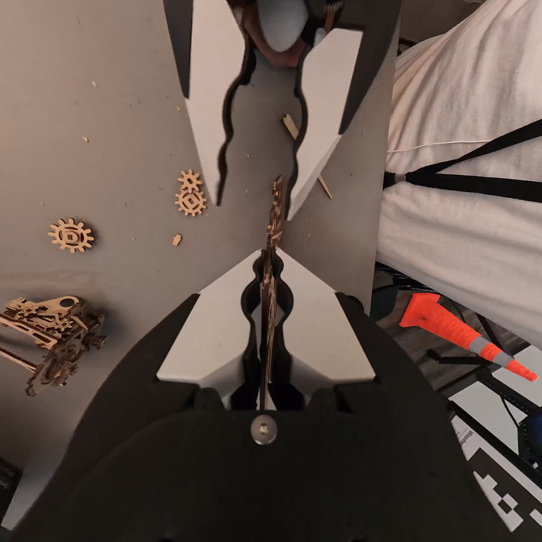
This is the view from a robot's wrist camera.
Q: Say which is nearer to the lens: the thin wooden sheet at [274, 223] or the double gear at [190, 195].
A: Going with the thin wooden sheet.
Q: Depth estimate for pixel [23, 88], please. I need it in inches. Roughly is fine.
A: It's 6 in away.
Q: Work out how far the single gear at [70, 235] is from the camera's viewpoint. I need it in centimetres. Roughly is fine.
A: I'd say 19 cm.
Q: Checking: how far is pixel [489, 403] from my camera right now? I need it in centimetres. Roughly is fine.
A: 201 cm, roughly.
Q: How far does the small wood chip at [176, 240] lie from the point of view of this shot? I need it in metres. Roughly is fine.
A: It's about 0.23 m away.
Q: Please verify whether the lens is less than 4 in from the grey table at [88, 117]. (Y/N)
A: N
